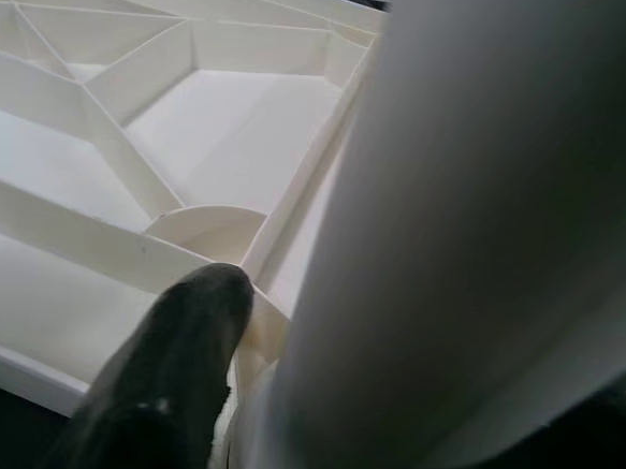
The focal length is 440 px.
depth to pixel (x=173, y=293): 8 cm.
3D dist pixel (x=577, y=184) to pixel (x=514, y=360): 3 cm.
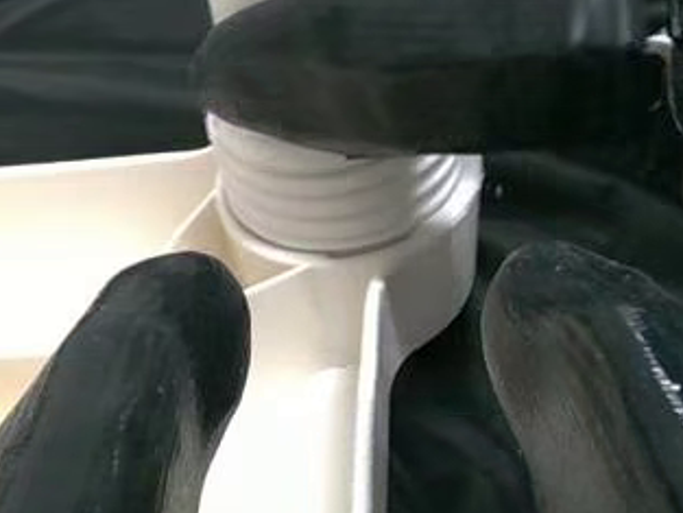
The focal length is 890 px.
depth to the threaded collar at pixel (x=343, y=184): 16 cm.
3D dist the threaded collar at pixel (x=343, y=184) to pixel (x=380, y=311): 3 cm.
